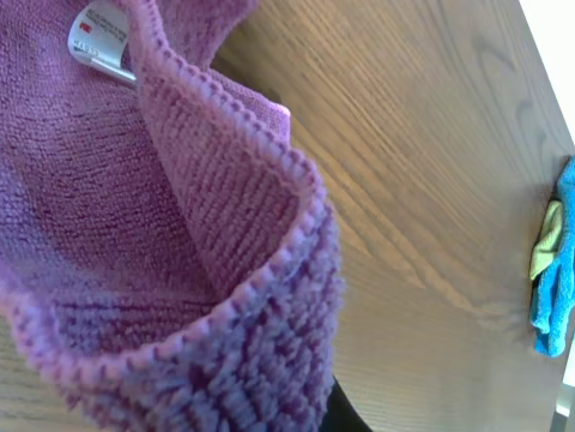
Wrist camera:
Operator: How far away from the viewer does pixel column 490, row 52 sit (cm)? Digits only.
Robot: 40.8
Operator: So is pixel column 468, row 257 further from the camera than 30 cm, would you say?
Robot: yep
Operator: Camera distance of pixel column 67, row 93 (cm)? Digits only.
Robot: 15.3
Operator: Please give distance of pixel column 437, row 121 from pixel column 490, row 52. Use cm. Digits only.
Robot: 12.6
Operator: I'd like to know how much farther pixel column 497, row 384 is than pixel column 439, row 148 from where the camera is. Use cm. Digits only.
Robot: 18.1
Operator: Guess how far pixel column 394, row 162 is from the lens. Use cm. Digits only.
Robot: 31.8
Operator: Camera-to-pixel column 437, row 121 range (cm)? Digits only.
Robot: 35.4
